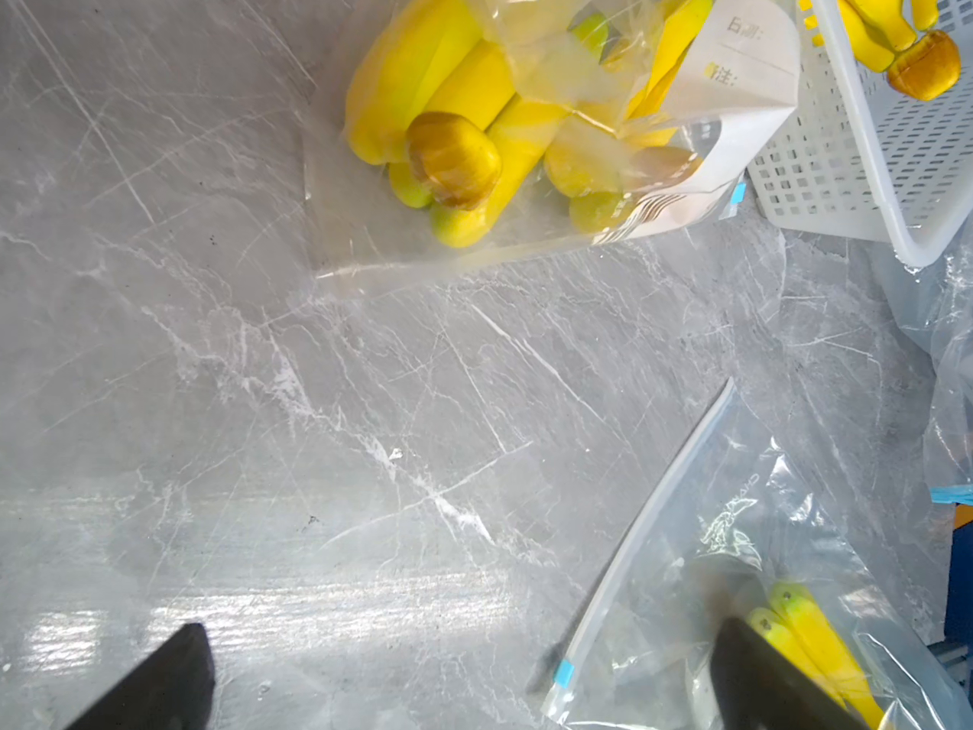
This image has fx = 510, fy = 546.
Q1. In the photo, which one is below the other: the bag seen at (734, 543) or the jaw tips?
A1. The jaw tips.

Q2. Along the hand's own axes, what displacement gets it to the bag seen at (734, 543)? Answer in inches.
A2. 8.6 inches right / 9.0 inches down / 9.8 inches forward.

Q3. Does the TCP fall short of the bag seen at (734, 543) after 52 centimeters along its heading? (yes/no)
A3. No.

